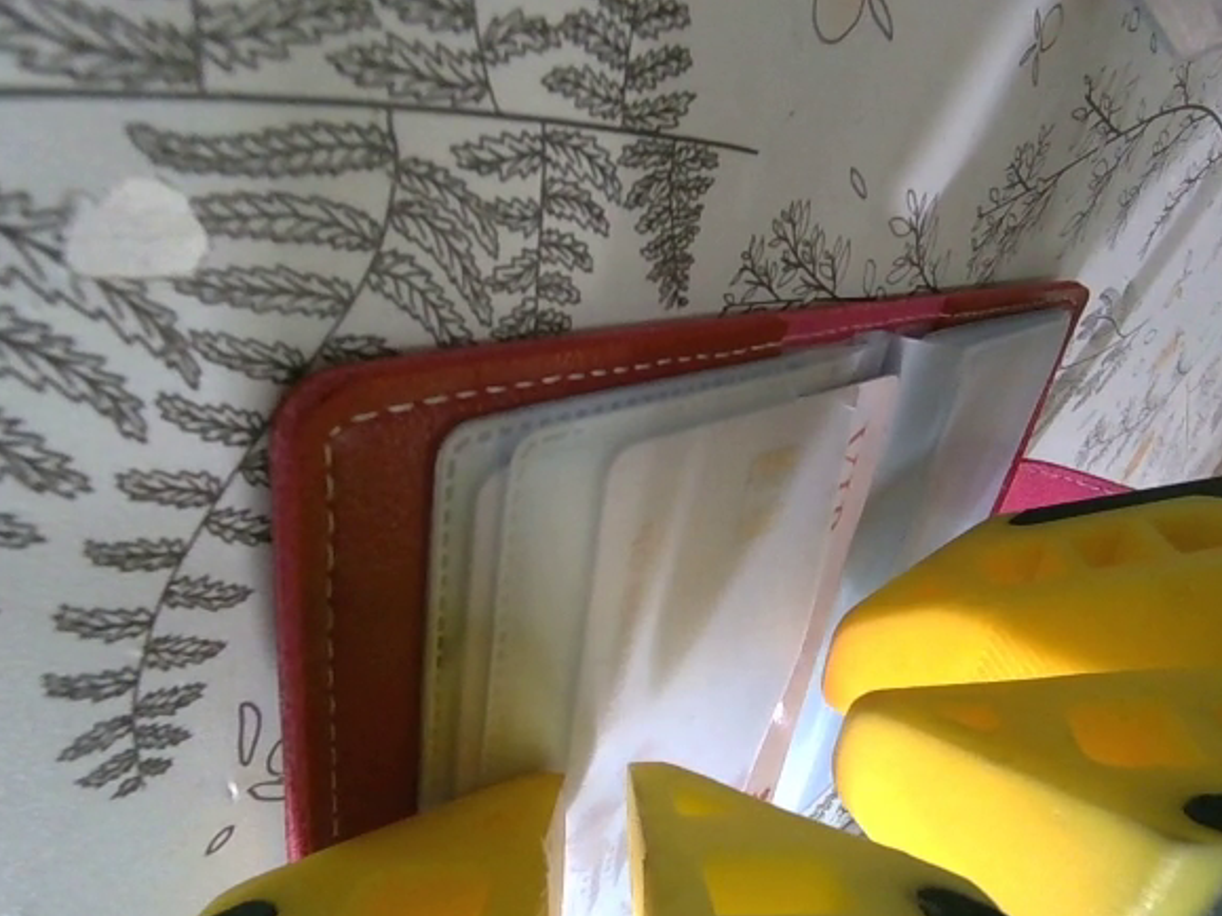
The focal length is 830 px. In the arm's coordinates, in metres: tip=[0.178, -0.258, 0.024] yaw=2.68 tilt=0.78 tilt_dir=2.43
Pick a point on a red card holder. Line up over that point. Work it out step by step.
Red card holder: pixel (351, 611)
Where the gripper would land: (564, 779)
Offset right in the picture ≈ -0.019 m
Offset up in the picture ≈ 0.038 m
Picture right, in the arm's axes = (cos(yaw), sin(yaw)) = (cos(2.68), sin(2.68)) = (-0.895, 0.445)
Picture up, in the arm's axes = (-sin(yaw), cos(yaw)) = (-0.445, -0.895)
Move = offset right × picture right + offset up × picture up = -0.019 × (-0.895, 0.445) + 0.038 × (-0.445, -0.895) = (0.000, -0.042) m
Goal = tip + move = (0.178, -0.258) + (0.000, -0.042) = (0.178, -0.300) m
Distance to move = √(0.000² + (-0.042)²) = 0.042 m
Lined up before moving (within 0.02 m)? 0.042 ≥ 0.02, so no
